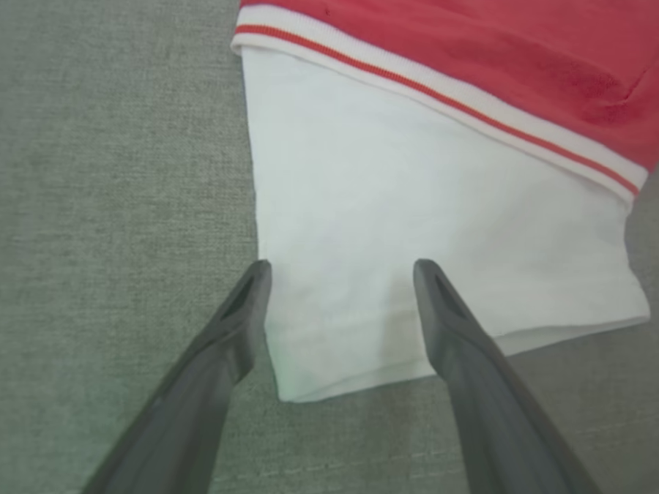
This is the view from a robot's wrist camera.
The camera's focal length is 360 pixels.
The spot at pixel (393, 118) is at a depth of 5.3 inches.
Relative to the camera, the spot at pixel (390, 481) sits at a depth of 3.7 inches.
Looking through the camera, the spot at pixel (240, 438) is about 3.7 inches away.
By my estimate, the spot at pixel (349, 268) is 4.5 inches from the camera.
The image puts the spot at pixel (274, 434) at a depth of 3.7 inches.
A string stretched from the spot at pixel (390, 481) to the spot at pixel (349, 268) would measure 2.5 inches.
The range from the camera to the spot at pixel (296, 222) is 4.5 inches.
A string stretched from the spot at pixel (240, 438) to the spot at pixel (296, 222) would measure 2.6 inches.
